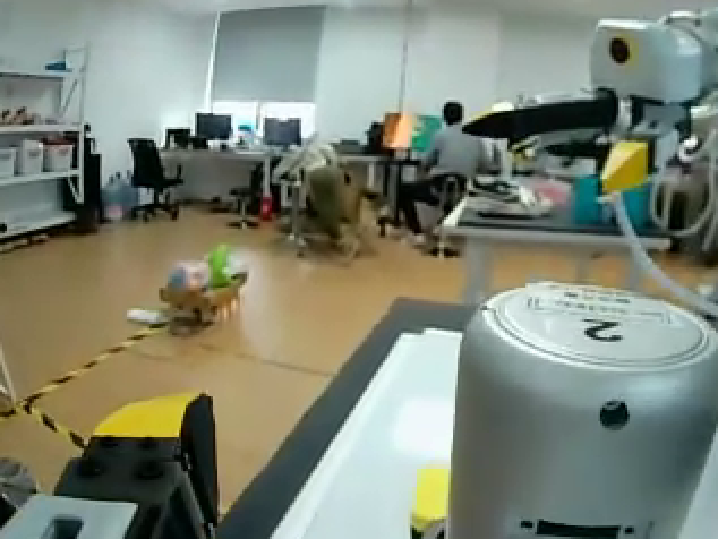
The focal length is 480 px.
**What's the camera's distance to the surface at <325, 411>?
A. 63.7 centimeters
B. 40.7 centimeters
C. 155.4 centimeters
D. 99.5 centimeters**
B

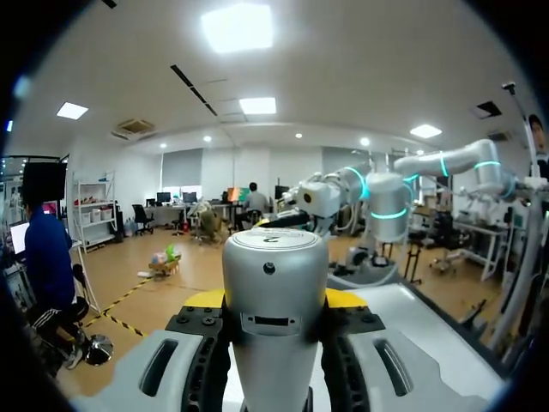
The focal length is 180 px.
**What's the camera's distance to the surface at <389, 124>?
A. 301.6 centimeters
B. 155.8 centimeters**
A

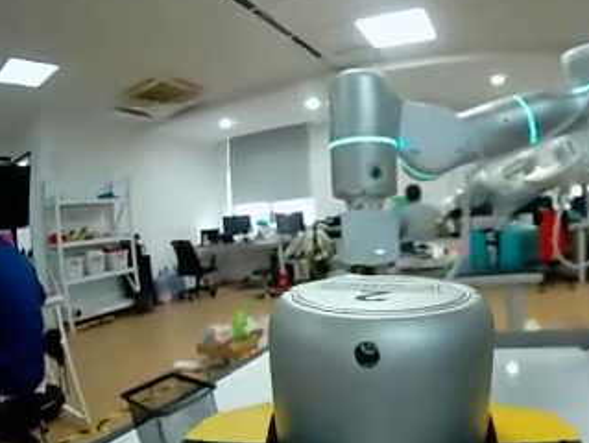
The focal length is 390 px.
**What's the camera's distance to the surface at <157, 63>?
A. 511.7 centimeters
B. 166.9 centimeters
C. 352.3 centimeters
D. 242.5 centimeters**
C

